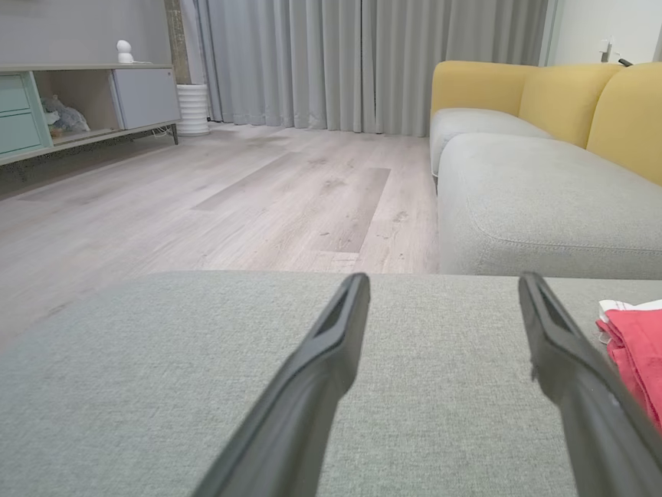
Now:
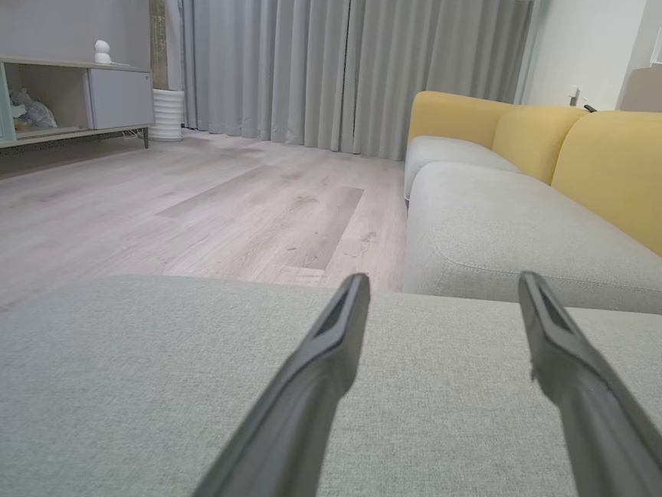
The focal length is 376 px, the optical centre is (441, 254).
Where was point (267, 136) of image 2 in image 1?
[290, 123]
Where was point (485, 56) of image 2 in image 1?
[505, 18]
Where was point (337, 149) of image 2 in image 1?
[360, 130]
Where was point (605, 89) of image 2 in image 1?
[639, 40]
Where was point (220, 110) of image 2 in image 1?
[242, 100]
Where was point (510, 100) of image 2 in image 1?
[535, 62]
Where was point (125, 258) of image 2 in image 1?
[166, 254]
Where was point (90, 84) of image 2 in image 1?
[115, 85]
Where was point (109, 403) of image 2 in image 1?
[152, 415]
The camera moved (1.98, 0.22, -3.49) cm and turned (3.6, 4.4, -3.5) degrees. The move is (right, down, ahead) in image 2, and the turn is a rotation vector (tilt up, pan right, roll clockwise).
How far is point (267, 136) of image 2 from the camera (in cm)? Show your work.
Match in image 1: (290, 123)
Lens distortion: small
Corrected for the turn = (290, 123) rotated by (-3.6, -4.4, 3.5) degrees = (267, 135)
Disparity in y = 135 - 136 = -1 px, too small to triangulate
Depth by eye ≈ 342.5 cm
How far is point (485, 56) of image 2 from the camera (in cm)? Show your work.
Match in image 1: (505, 18)
Lens distortion: small
Corrected for the turn = (505, 18) rotated by (-3.6, -4.4, 3.5) degrees = (487, 55)
Disparity in x = 487 - 485 = 2 px, too small to triangulate
Depth by eye ≈ 337.6 cm
